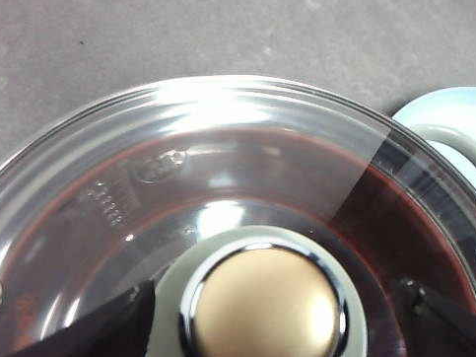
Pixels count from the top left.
The gap from the gripper tips to the knob located at <266, 323> is around 16 millimeters.
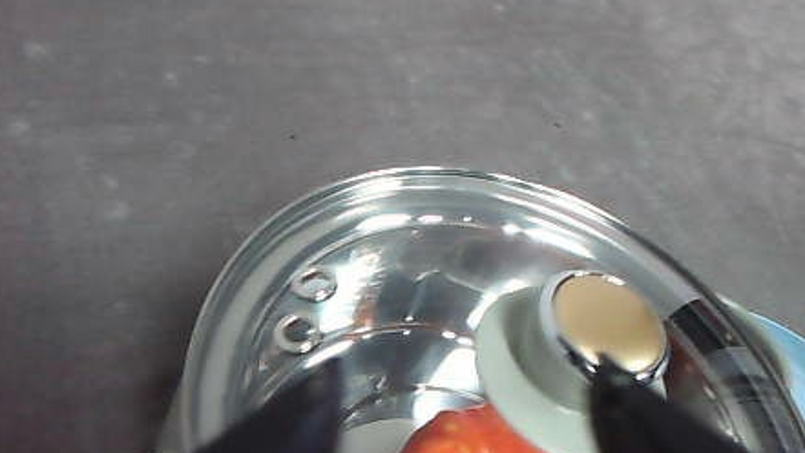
The gap from the gripper tips to the lid located at <420, 271> is around 230 millimeters.
